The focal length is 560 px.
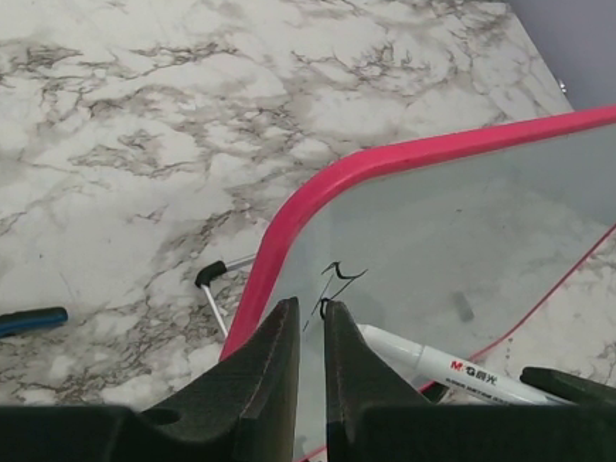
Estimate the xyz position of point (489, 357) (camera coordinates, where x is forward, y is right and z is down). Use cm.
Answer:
(51.3, 17.2, 12.0)

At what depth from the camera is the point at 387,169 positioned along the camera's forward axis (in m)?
0.144

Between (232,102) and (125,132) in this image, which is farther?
(232,102)

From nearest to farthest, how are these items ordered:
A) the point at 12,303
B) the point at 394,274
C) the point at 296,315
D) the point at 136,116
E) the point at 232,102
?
the point at 296,315
the point at 394,274
the point at 12,303
the point at 136,116
the point at 232,102

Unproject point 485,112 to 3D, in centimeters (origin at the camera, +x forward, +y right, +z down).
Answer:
(69.0, 22.3, -14.9)

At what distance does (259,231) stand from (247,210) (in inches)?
0.81

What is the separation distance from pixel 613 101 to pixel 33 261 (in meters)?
0.784

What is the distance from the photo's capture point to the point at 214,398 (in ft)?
0.275

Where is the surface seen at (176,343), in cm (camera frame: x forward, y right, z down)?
(38.5, -9.0, 7.8)

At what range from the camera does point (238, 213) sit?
0.455m

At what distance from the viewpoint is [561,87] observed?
82.3cm

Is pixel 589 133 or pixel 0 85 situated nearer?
pixel 589 133

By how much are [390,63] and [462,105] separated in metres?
0.107

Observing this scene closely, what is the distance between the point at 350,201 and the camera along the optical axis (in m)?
0.145

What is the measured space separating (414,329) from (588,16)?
73.9 centimetres

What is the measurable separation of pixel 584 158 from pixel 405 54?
467 millimetres

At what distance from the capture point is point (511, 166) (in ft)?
0.625

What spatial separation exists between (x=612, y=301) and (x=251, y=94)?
19.29 inches

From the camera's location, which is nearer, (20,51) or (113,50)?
(20,51)

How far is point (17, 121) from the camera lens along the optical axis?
15.79 inches

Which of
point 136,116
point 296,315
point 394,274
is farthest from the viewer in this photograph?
point 136,116

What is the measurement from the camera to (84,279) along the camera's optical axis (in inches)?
14.77

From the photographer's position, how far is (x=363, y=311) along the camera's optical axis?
0.204 meters
